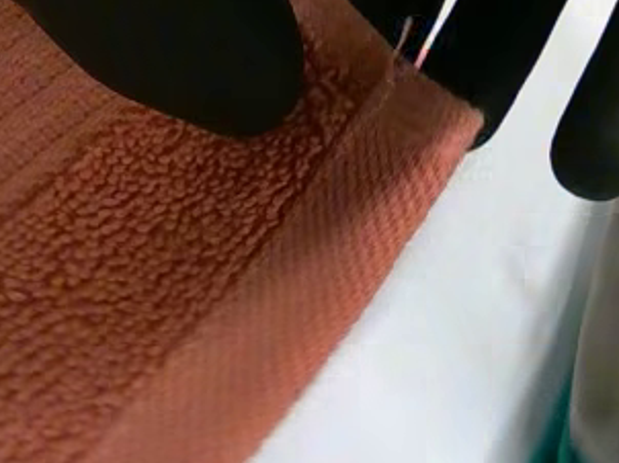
Find the distance between pixel (482, 293) and the camera. Answer in a sentence.
Pixel (482, 293) is at a depth of 0.283 m.
Along the viewing direction, how far away is pixel (501, 437)? Answer in a sentence.
The camera sees pixel (501, 437) at a depth of 0.257 m.
what depth is pixel (574, 308) at
Answer in a sentence.
The z-distance from the camera to pixel (574, 308) is 0.317 m.
Which is further into the scene, pixel (494, 341) or pixel (552, 226)? Answer in a sentence.
Of pixel (494, 341) and pixel (552, 226), the more remote from the camera is pixel (552, 226).
Calculate the distance from pixel (482, 293) to pixel (574, 308). Answer in a sentence.
The distance separating pixel (482, 293) and pixel (574, 308) is roughly 0.057 m.
Depth of pixel (468, 175) from the viewer? Answer in a sentence.
Seen from the camera, pixel (468, 175) lies at a depth of 0.310 m.
